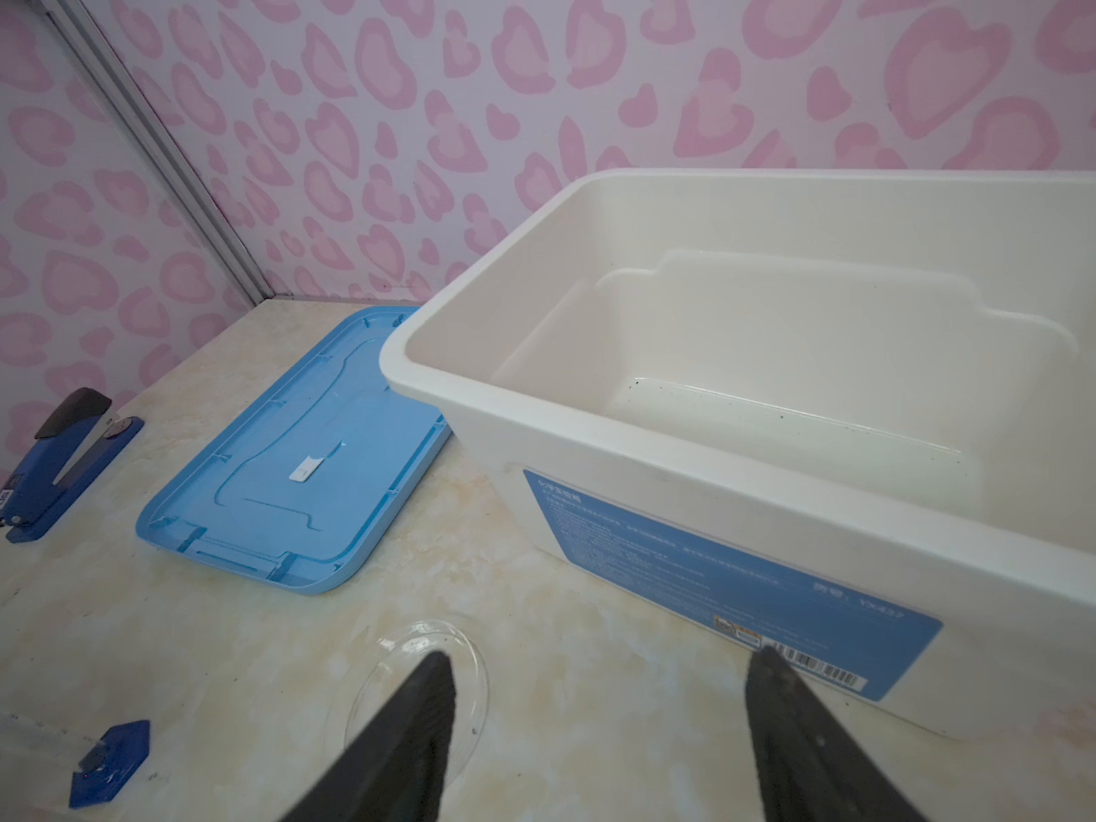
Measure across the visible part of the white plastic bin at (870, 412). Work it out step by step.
True span ≈ 26.4 cm
Edges: (817, 678), (821, 171)
Apparent span = √((821 − 817)² + (678 − 171)²) = 507 px
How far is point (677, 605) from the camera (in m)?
0.263
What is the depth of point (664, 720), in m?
0.251
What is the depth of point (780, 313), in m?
0.333
